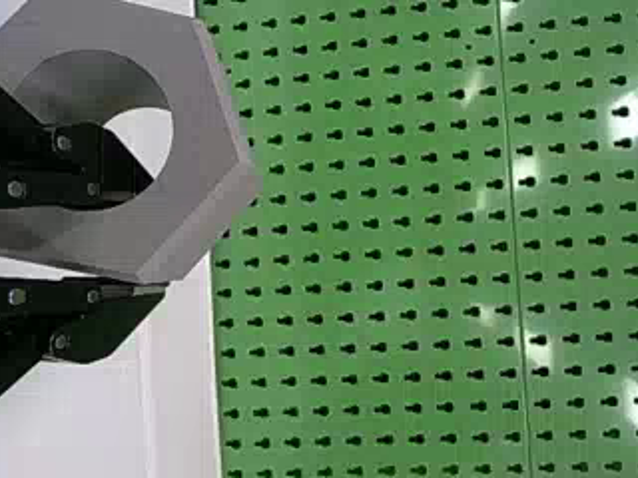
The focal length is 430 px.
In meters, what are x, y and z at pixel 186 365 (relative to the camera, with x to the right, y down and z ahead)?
(-0.208, 0.199, 0.683)

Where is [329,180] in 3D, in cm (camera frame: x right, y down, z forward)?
(1.9, -10.0, 73.2)

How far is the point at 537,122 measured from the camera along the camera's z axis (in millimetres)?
688

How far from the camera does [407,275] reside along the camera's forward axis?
2.319ft

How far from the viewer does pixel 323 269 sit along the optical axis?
0.727 m

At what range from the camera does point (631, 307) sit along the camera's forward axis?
2.195 feet

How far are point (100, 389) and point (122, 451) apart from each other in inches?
3.80

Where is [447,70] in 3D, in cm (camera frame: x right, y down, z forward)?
(21.5, -28.2, 71.0)

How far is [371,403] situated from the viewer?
0.707 meters

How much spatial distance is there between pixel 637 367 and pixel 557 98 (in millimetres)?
459

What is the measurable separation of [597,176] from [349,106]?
42.2cm

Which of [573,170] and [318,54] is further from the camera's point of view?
[318,54]

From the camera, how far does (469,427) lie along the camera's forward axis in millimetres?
683

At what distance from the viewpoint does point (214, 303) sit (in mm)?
754

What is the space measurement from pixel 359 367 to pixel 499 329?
0.236m

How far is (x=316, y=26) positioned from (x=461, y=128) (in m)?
0.306

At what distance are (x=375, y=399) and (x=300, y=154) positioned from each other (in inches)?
16.98

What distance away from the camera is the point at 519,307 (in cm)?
68.1

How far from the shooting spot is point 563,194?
678 millimetres
